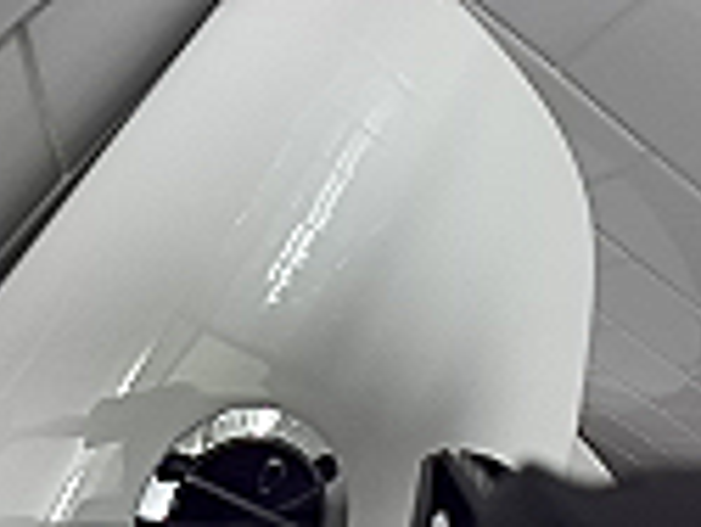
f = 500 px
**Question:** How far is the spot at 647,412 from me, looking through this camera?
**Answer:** 23.1 inches

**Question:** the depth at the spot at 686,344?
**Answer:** 17.8 inches

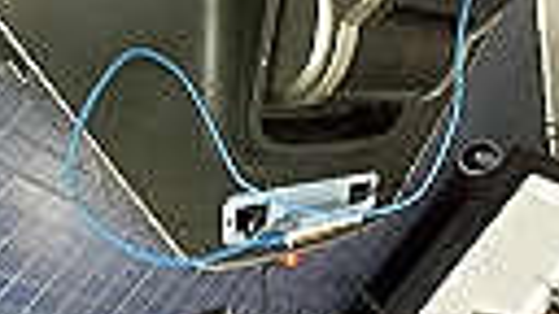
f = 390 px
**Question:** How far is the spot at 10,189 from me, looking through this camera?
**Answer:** 21.4 inches

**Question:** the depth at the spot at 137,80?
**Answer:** 11.3 inches

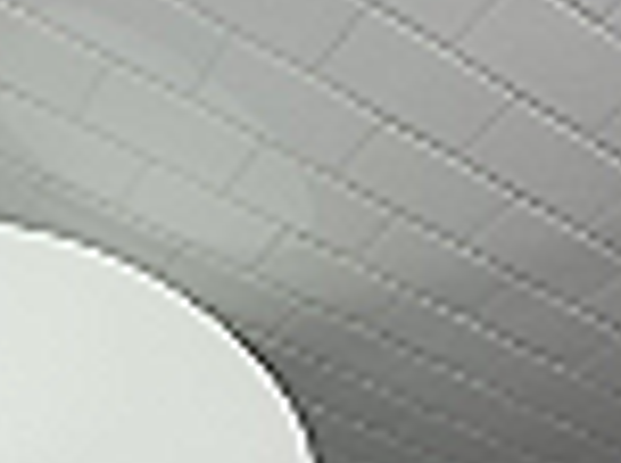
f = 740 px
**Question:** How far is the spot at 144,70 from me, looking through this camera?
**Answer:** 24.8 inches

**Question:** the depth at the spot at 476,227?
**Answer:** 29.4 inches

